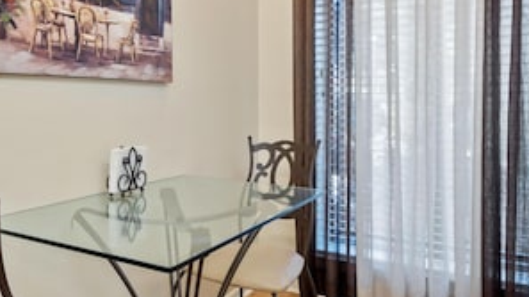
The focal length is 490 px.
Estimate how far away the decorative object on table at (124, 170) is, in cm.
194.1
